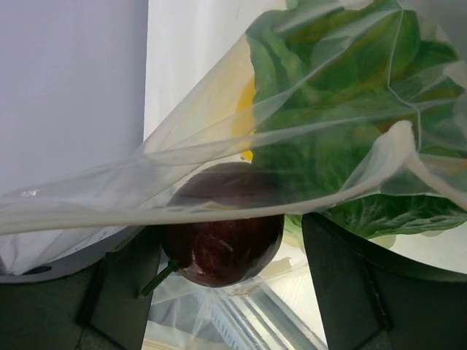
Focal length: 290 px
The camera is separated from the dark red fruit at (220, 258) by 113 millimeters.
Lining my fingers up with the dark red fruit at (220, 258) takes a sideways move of 5 millimeters to the left.
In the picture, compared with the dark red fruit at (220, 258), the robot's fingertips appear higher.
